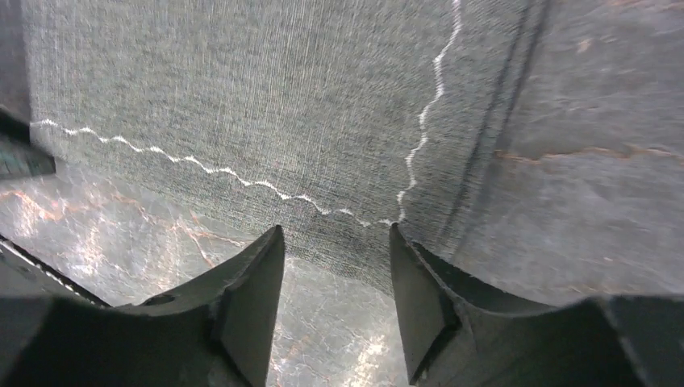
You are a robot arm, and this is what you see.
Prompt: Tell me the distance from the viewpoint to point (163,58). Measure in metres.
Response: The camera is 0.177 m from point (163,58).

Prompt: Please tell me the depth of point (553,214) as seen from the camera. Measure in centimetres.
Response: About 14.4 cm.

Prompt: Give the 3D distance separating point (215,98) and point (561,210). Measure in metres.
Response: Straight line: 0.166 m.

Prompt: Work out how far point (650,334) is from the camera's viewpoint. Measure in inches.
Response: Depth: 1.3 in.

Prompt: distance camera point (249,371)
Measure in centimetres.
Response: About 8.9 cm.

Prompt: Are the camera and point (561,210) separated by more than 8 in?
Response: no

